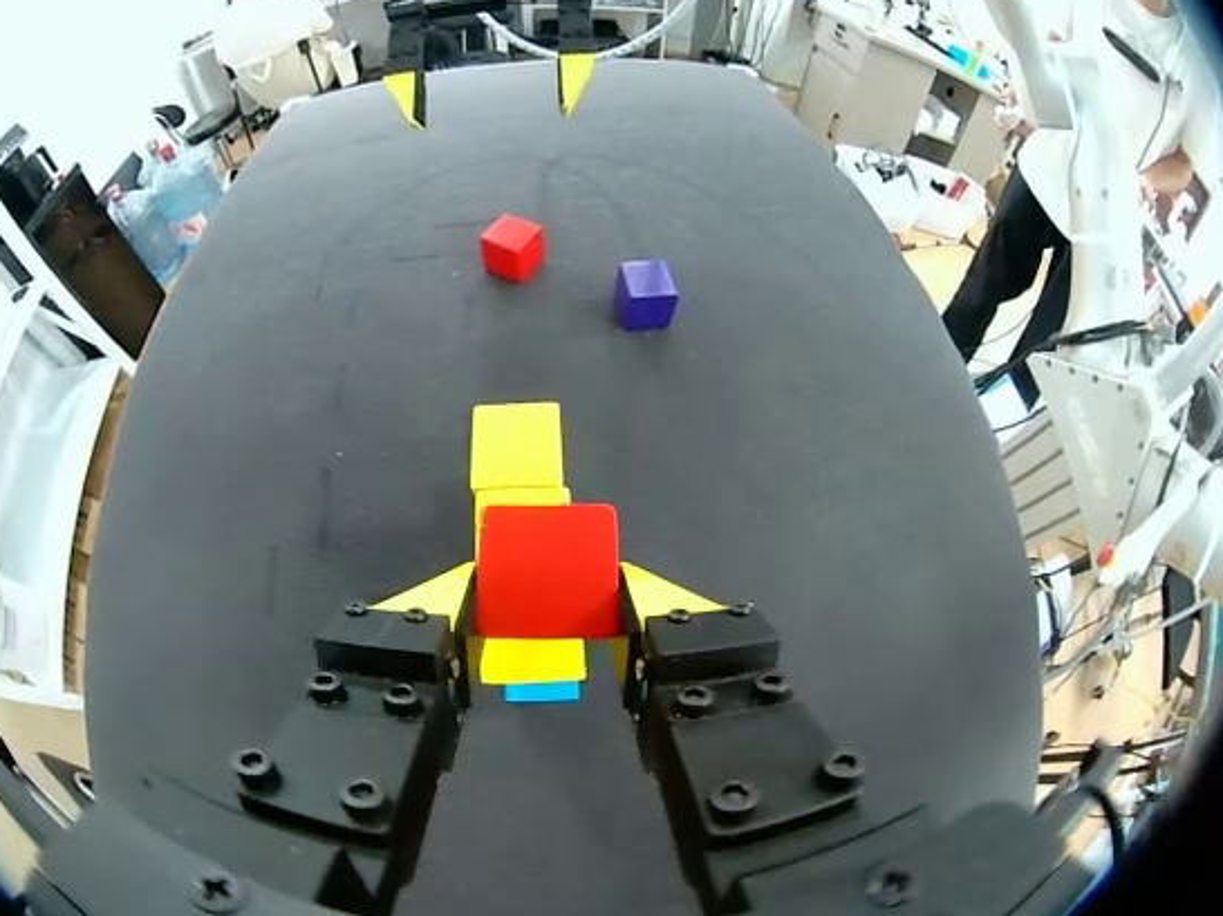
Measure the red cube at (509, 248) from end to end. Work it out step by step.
Physical size ~ 4.2 cm
Edge pixels: (482, 248), (545, 248)
Apparent size = 545 - 482 = 63 px
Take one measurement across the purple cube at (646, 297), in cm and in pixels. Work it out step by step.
Physical size ~ 4.2 cm
Edge pixels: (646, 260), (646, 328)
Apparent size = 328 - 260 = 68 px
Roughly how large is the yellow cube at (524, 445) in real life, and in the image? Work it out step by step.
Physical size ~ 3.0 cm
Edge pixels: (472, 448), (561, 444)
Apparent size = sqrt((561 - 472)**2 + (448 - 444)**2) = 89 px
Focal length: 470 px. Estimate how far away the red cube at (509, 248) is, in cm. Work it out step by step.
Depth = focal length * physical size / apparent size = 470 * 4.2 / 63 = 31.3 cm
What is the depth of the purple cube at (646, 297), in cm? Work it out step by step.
Depth = focal length * physical size / apparent size = 470 * 4.2 / 68 = 29.0 cm
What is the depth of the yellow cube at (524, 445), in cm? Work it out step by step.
Depth = focal length * physical size / apparent size = 470 * 3.0 / 89 = 15.8 cm
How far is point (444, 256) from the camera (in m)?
0.332
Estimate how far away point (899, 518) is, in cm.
22.0
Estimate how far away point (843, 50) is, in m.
1.177
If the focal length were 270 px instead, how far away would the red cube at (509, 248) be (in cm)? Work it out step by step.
Depth = focal length * physical size / apparent size = 270 * 4.2 / 63 = 18.0 cm
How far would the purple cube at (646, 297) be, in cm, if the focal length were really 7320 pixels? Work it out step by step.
Depth = focal length * physical size / apparent size = 7320 * 4.2 / 68 = 452.1 cm
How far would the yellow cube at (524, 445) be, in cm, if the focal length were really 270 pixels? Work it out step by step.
Depth = focal length * physical size / apparent size = 270 * 3.0 / 89 = 9.1 cm
